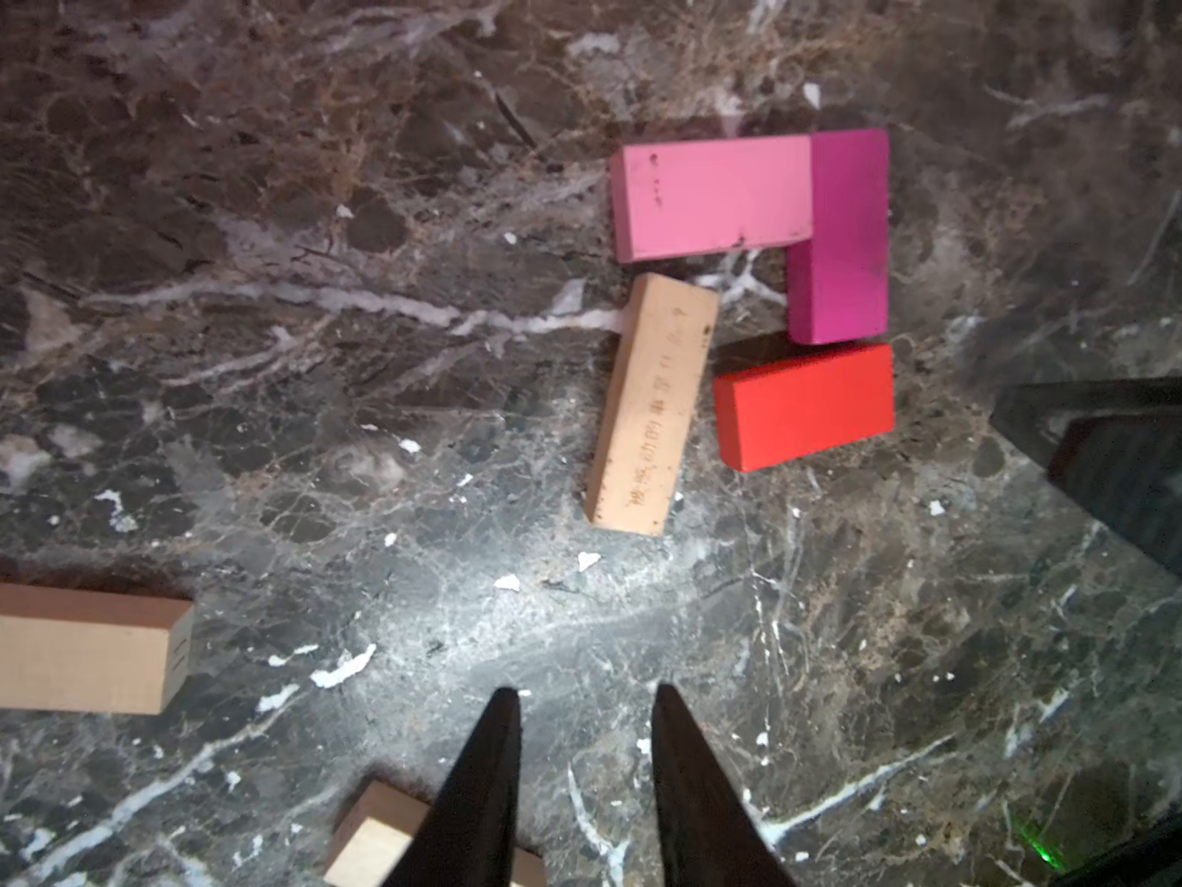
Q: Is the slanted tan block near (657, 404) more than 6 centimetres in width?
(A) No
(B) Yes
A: A
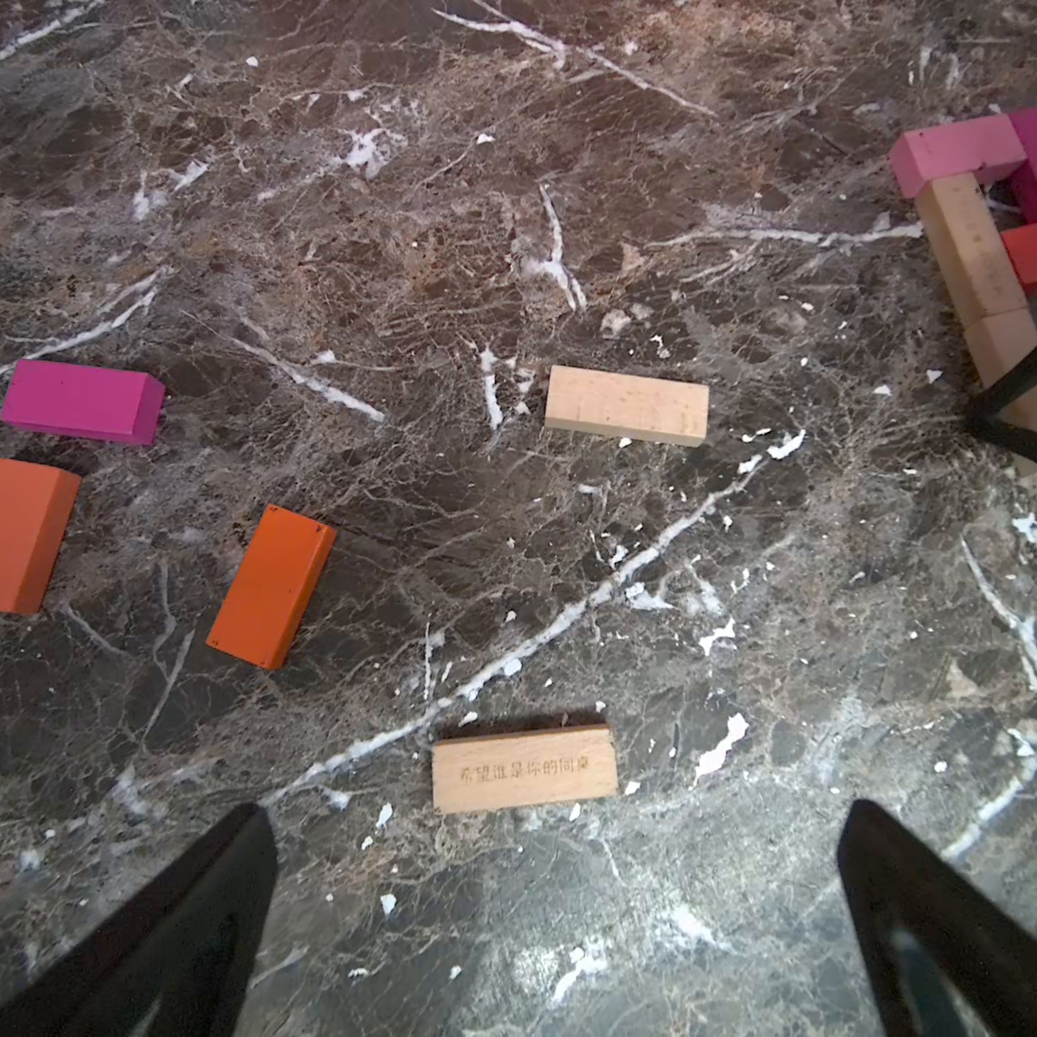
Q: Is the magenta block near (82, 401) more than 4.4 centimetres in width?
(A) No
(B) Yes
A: A
